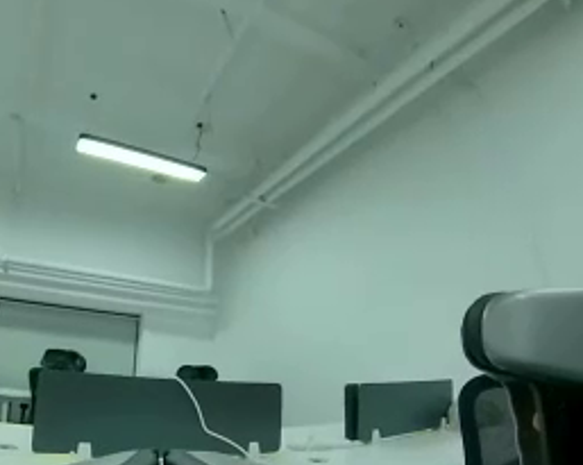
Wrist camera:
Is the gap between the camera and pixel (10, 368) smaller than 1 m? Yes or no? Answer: No
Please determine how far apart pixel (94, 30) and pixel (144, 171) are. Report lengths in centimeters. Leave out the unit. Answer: 171.5
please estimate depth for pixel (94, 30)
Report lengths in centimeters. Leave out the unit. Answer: 208.0
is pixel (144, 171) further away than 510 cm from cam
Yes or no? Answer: No
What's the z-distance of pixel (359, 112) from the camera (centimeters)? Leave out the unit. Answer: 272.9
